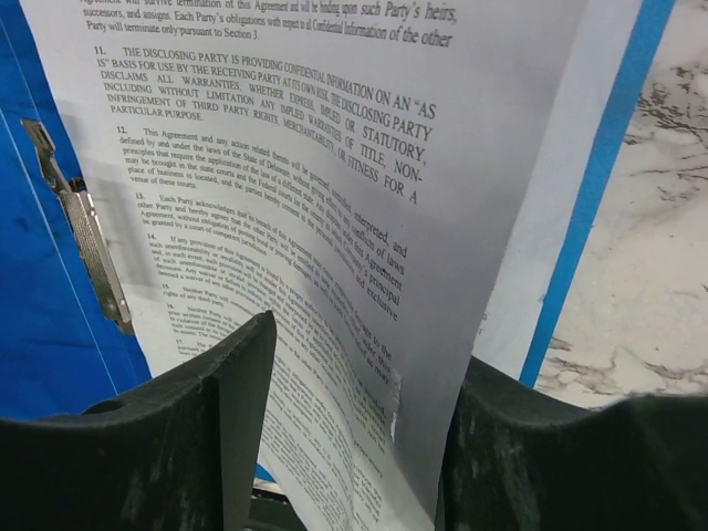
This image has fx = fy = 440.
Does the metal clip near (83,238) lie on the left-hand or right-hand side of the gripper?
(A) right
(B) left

B

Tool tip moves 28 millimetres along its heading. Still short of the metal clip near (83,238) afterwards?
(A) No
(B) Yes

B

